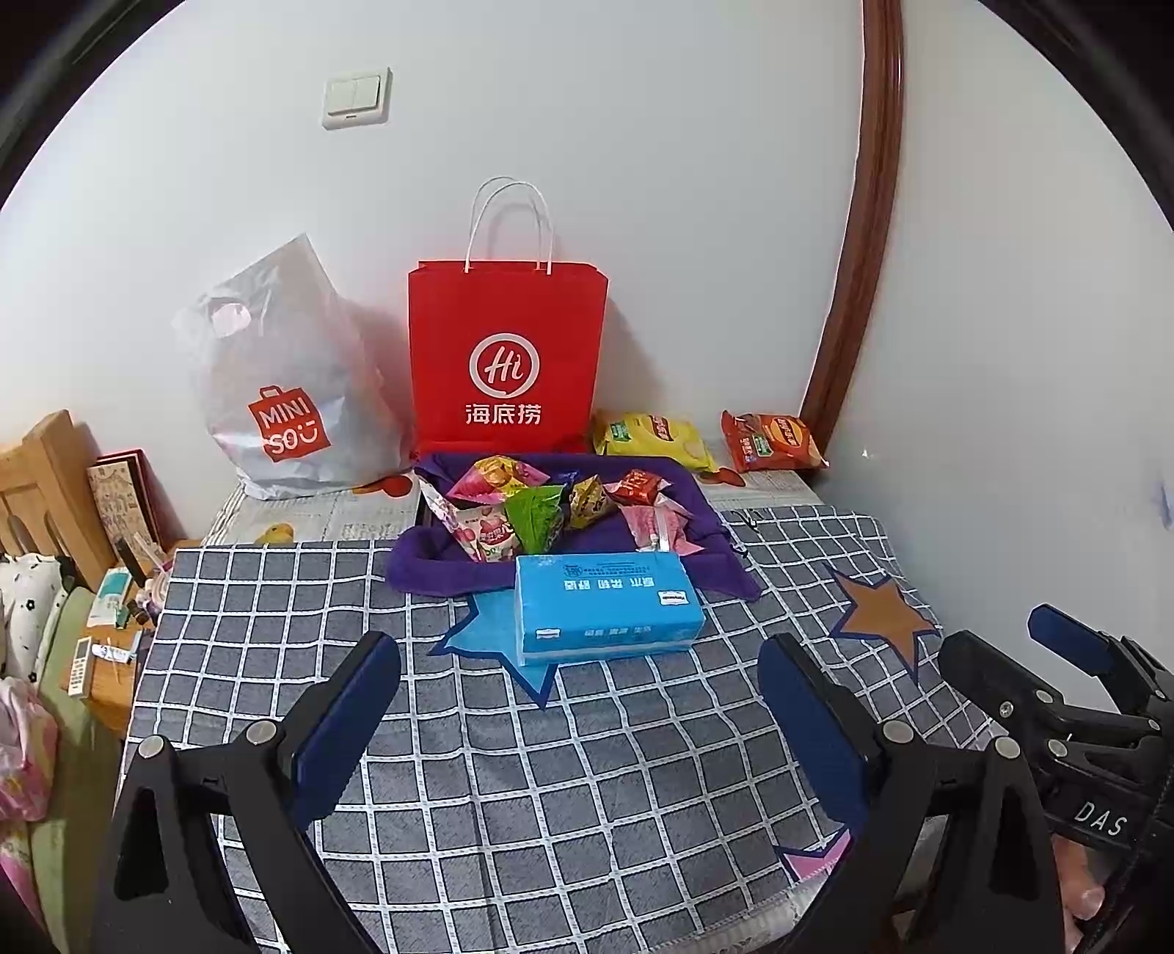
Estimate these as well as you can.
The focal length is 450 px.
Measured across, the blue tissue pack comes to 92 mm.
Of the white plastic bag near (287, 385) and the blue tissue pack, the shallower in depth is the blue tissue pack.
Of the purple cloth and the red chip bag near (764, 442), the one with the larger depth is the red chip bag.
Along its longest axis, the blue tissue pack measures 156 mm.
